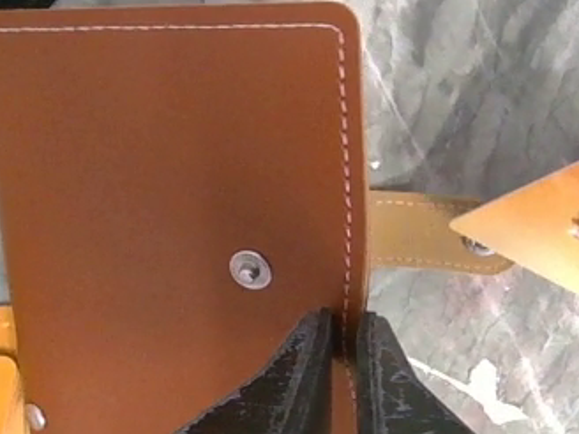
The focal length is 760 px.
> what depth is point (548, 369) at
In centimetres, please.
About 25.1 cm
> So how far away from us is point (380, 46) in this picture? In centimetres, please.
About 19.8 cm
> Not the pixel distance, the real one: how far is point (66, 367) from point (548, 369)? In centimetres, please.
About 15.8 cm
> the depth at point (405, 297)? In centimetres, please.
About 22.1 cm
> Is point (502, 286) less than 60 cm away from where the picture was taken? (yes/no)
Yes
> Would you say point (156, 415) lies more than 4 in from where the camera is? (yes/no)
Yes
